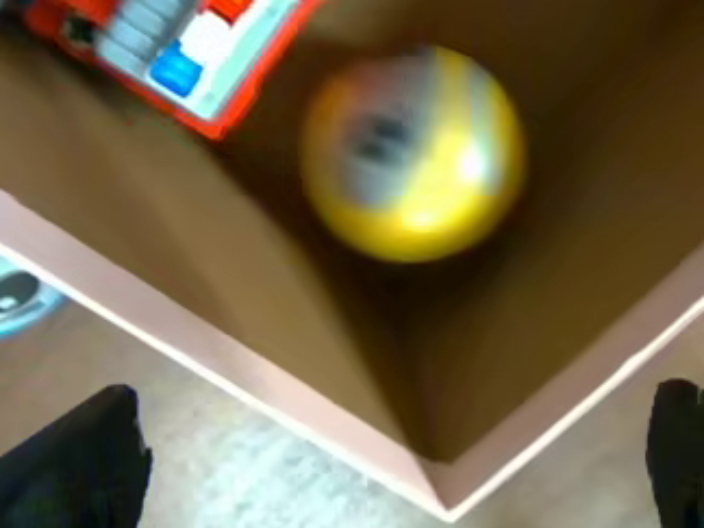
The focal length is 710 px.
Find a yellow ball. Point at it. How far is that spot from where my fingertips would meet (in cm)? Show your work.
Where the fingertips would meet: pixel (398, 420), depth ≈ 9.5 cm
Yellow ball: pixel (413, 135), depth ≈ 17.6 cm
Ahead = object depth - fingertip depth = 17.6 - 9.5 = 8.1 cm
Right of the fingertips ≈ 0.3 cm
Down from the fingertips ≈ -4.2 cm
Total distance = √(ahead² + right² + down²) = √(8.1² + 0.3² + (-4.2)²) = 9.1 cm
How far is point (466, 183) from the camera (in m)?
0.179
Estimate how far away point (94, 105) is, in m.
0.173
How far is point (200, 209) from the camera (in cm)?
17.5
